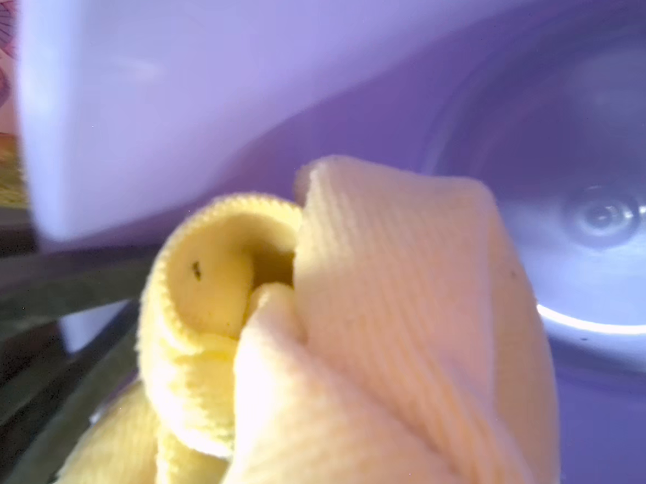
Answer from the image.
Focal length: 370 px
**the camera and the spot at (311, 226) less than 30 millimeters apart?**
no

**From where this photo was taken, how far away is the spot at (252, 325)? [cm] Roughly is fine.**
Roughly 6 centimeters from the viewpoint.

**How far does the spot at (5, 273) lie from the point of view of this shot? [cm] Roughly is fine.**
Its depth is about 6 centimeters.

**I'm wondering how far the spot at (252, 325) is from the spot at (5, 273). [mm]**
45 millimeters or so.

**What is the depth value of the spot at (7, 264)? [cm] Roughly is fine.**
I'd say 6 centimeters.

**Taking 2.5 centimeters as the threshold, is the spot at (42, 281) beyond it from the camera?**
yes

